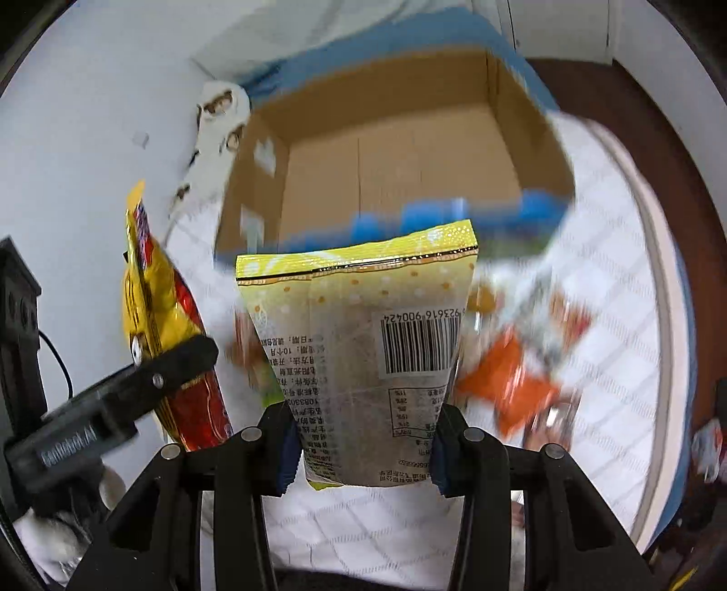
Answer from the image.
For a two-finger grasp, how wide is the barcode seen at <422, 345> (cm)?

2.2 cm

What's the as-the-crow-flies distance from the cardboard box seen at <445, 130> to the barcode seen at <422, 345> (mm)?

350 mm

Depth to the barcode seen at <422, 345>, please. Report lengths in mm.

81 mm

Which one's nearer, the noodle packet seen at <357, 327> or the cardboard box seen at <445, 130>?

the noodle packet

